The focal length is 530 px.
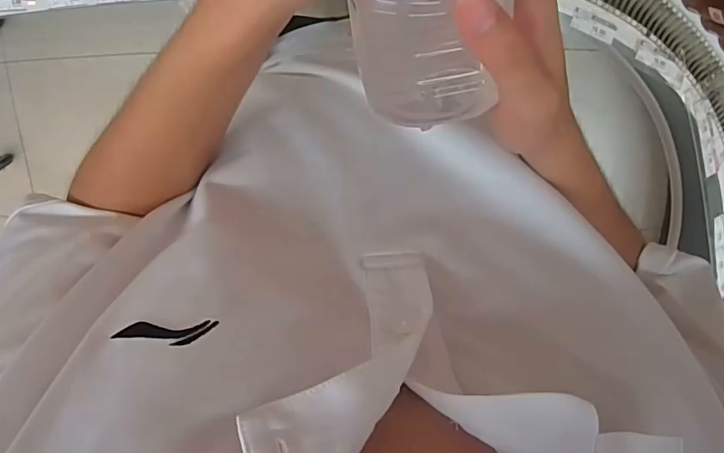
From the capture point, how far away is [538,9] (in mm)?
206

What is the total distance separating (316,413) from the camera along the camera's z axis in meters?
0.161

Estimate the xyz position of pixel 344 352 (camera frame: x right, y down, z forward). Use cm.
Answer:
(-0.6, 5.0, 20.7)

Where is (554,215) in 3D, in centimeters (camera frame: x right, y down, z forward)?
(10.3, -0.2, 27.0)

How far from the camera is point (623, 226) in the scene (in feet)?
1.115

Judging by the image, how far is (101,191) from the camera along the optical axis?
287 millimetres

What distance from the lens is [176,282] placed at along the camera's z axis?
22.1cm

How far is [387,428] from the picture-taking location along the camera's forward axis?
187mm

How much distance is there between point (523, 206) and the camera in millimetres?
274

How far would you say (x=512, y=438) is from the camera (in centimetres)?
17.4

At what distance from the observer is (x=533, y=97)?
19.4cm

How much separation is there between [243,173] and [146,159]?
0.176ft

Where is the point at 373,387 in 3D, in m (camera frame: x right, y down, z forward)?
(0.005, 0.054, 0.173)
